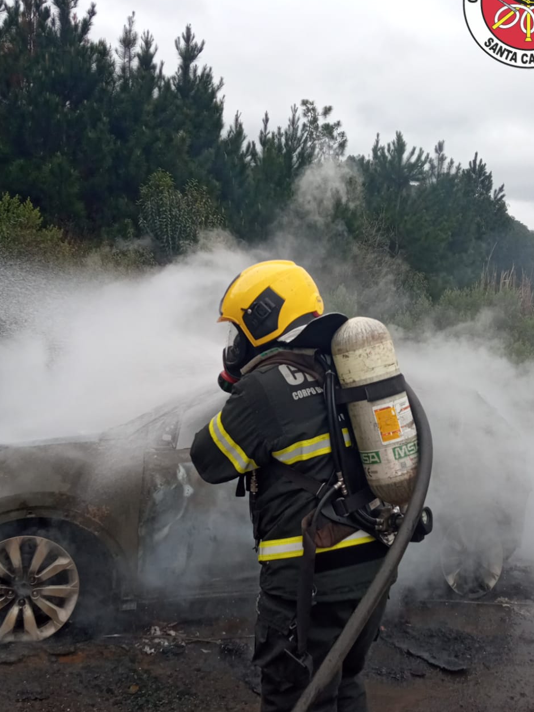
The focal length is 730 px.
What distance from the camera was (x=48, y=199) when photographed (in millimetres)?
10878

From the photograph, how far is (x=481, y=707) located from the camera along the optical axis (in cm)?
363

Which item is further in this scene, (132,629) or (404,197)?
(404,197)

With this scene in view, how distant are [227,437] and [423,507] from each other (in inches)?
29.3

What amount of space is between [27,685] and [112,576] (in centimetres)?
68

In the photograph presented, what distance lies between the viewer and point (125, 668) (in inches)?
146

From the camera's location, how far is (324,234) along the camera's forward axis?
14058 millimetres

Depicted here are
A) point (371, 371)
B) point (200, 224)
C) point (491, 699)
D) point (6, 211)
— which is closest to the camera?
point (371, 371)

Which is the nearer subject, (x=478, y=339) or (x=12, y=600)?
(x=12, y=600)

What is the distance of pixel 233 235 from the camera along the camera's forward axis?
1218 centimetres

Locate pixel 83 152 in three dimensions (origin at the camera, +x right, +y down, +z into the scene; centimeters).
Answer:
(-289, -319, 1165)

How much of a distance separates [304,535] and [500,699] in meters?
2.06

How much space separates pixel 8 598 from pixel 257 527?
1.94m

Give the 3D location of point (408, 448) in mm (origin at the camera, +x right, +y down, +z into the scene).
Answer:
(490, 322, 2538)

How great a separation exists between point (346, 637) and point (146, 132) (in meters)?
11.0

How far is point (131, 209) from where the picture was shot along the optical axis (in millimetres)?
11498

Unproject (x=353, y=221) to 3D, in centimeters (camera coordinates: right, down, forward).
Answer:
(171, -264, 1466)

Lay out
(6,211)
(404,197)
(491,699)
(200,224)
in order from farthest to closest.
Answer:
(404,197), (200,224), (6,211), (491,699)

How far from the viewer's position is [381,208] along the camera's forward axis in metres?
15.9

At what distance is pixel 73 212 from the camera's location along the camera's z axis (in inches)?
431

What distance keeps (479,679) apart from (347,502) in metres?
2.08

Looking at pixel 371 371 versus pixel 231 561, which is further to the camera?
pixel 231 561

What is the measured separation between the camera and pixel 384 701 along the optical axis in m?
3.63
